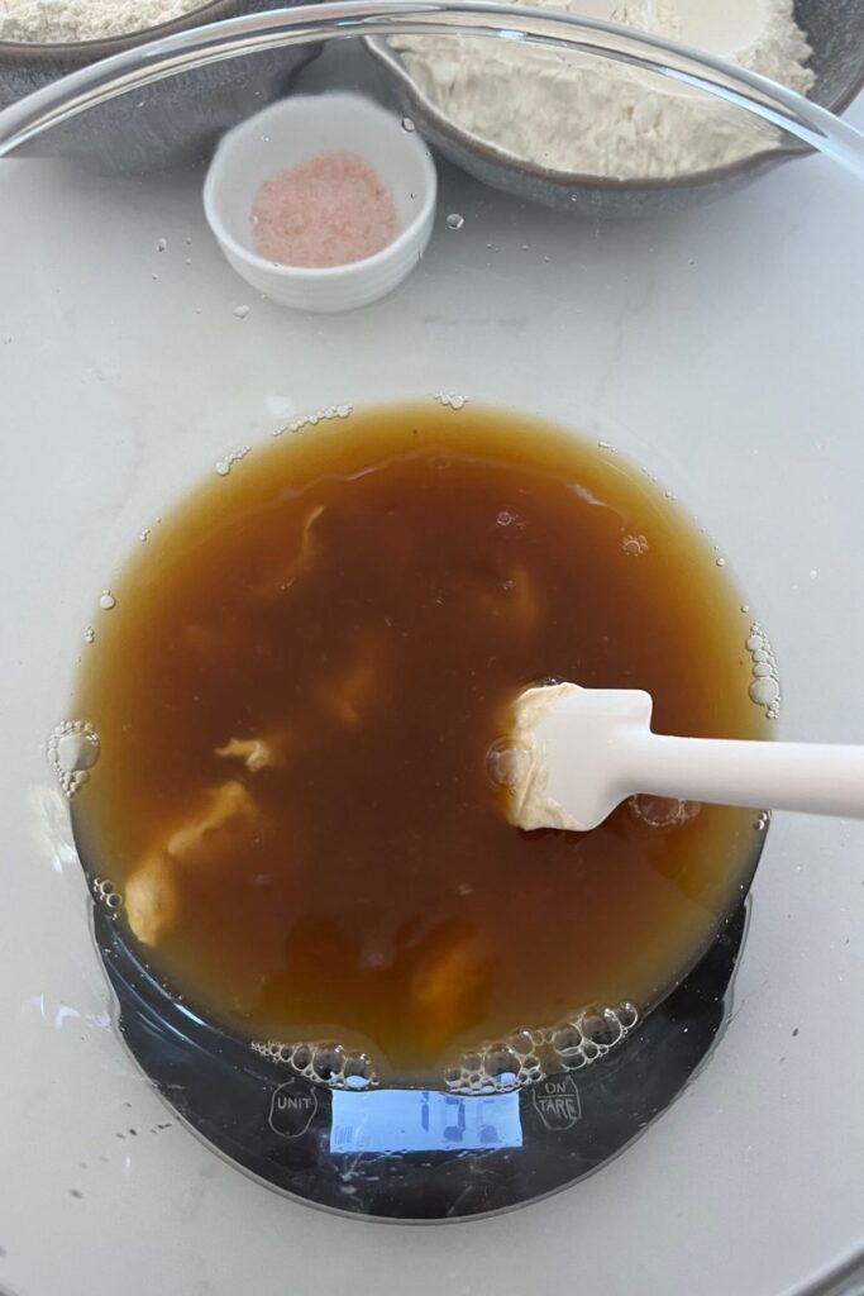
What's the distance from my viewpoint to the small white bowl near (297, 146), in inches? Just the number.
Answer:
18.6
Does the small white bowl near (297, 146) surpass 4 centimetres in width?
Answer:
yes
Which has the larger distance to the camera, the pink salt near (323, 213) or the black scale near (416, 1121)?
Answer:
pink salt
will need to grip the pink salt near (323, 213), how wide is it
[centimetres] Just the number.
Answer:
4.5
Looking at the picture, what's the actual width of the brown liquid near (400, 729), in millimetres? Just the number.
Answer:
208
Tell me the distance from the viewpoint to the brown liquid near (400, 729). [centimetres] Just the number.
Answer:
45.6
